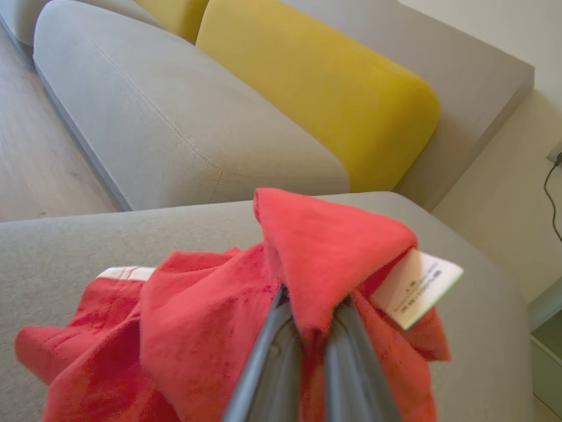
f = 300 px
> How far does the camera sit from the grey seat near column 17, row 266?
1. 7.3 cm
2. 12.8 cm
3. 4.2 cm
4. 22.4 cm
4
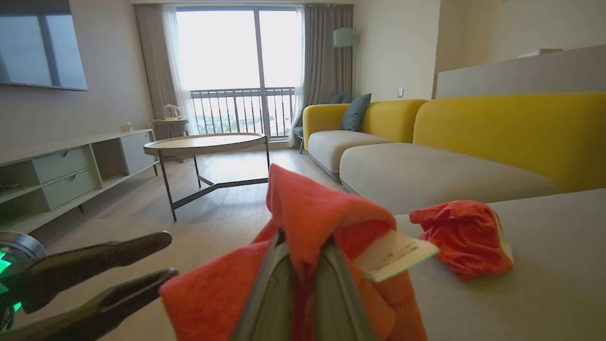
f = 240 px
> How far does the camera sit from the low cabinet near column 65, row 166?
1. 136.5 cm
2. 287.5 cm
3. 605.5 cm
1
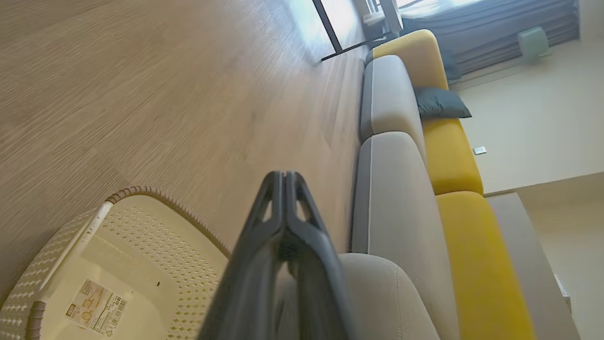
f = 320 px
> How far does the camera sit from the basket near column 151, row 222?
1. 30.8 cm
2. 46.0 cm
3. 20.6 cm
2
